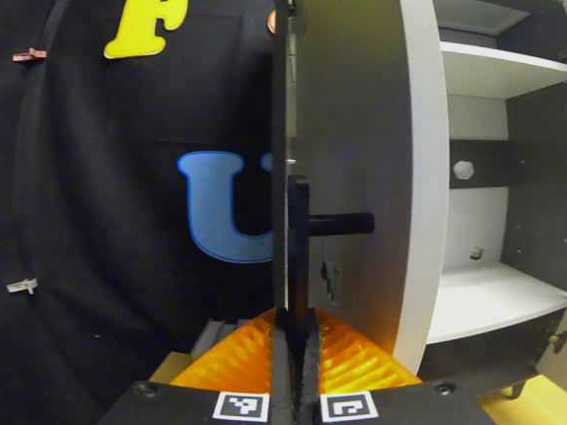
What's the straight distance from the surface at <147, 106> over to the surface at <465, 266>?
Approx. 79.8cm

Looking at this photo, what's the depth of the surface at <199, 175>?
Approx. 67.4cm

Is it the surface at <150, 371> or the surface at <147, 106> that's closer to the camera?
The surface at <147, 106>

What is the distance between the camera and the surface at <196, 110>?
Approx. 64.3cm

85cm — is the surface at <485, 262> closer than that to the camera? True or false?
True

How far away from the viewer does the surface at <465, 266> sit?
Approx. 57.2cm

At what distance from the camera does the surface at <480, 265> appear?
Approx. 57.0cm

Estimate the true distance between the surface at <199, 175> and the surface at <150, 371>.
Approx. 70.2cm

